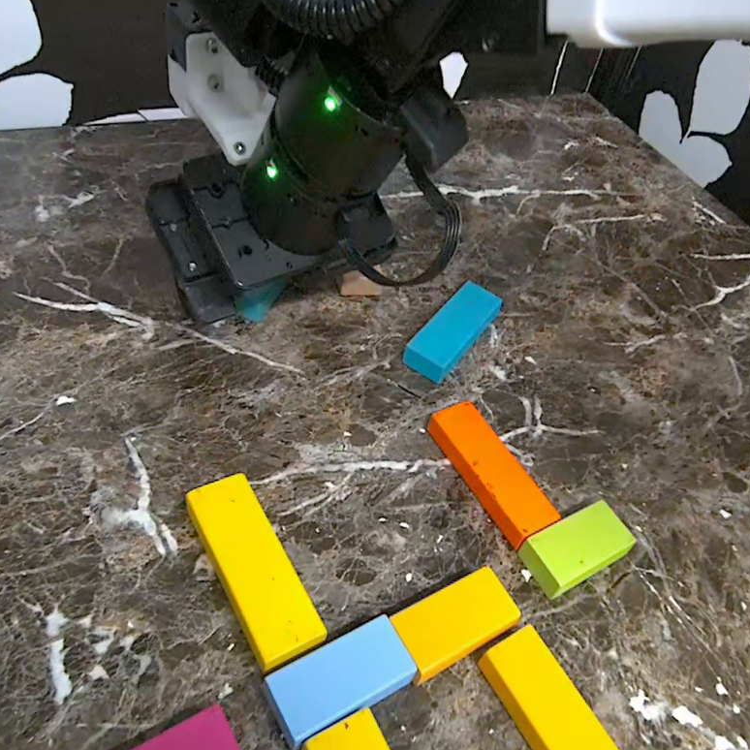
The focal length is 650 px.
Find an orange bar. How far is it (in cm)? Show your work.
Pixel: (461, 433)
Endpoints: (447, 408), (536, 531)
Span in pixels = sqrt((536 - 447)**2 + (531 - 408)**2) = 152 px
True span ~ 8.7 cm
Distance = focal length * true span / span in pixels = 650 * 8.7 / 152 = 37.2 cm
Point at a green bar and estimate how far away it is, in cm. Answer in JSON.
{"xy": [584, 542], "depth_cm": 35.3}
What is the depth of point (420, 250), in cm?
50.5
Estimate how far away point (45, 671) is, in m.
0.27
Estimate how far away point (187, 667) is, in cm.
28.0
